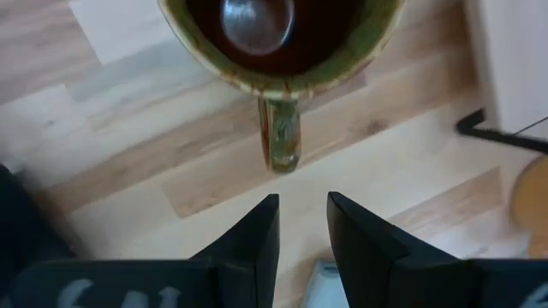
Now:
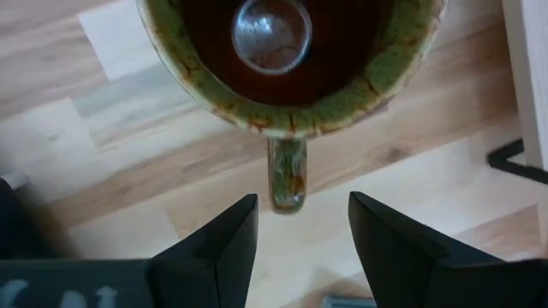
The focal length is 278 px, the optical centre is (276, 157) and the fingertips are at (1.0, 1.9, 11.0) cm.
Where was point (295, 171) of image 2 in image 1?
[291, 132]
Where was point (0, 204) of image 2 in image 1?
[2, 190]
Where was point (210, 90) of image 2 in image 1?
[216, 59]
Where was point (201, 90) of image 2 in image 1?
[209, 59]
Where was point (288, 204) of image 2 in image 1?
[284, 163]
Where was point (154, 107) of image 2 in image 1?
[147, 90]
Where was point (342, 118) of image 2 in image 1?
[330, 80]
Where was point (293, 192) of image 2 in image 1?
[290, 152]
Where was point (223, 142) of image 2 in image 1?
[214, 122]
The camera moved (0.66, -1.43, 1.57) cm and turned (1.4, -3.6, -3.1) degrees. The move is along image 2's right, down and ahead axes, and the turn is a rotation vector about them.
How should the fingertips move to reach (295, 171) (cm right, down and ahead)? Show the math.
Same point in image 1: (291, 132)
Lens distortion: small
Without the rotation = (291, 132) rotated by (-1.4, 3.6, 3.1) degrees = (310, 140)
Parallax in y = 140 - 171 = -31 px
Pixels from centre = 140 - 157 = -17 px
Depth = (focal length · move down - pixels from centre · move ahead) / parallax = (278 · (-1.43) - (-17) · 1.57) / (-31) = (-397.54 - (-26.69)) / (-31) = -370.85 / (-31) = 12.0 cm
Right of the camera = (x - centre x) · depth / focal length = (295 - 276) · 12.0 / 278 = 0.8 cm
Down from the camera = (y - centre y) · depth / focal length = (171 - 157) · 12.0 / 278 = 0.6 cm
From the fingertips = (right, down, depth) - fingertips = (0.8, 0.6, 12.0) - (1.0, 1.9, 11.0) = (-0.2, -1.3, 1.0) cm
Is that point where the fingertips would close? maybe
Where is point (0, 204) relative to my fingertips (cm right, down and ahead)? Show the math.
Same point in image 1: (2, 190)
Lens distortion: small
Without the rotation = (2, 190) rotated by (-1.4, 3.6, 3.1) degrees = (32, 181)
Parallax in x = 32 - 0 = 32 px
Pixels from centre = 32 - 276 = -244 px
Depth = (focal length · move right - pixels from centre · move ahead) / parallax = (278 · 0.66 - (-244) · 1.57) / 32 = (183.48 - (-383.08)) / 32 = 566.56 / 32 = 17.7 cm
Right of the camera ≈ -17.8 cm
Down from the camera ≈ 3.0 cm
From the fingertips = (right, down, depth) - fingertips = (-17.8, 3.0, 17.7) - (1.0, 1.9, 11.0) = (-18.8, 1.1, 6.7) cm
Is that point where the fingertips would close? no
